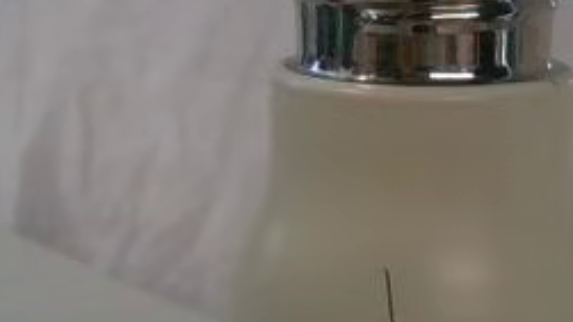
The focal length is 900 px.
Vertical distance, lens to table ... 25 cm
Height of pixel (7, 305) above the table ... 0 cm
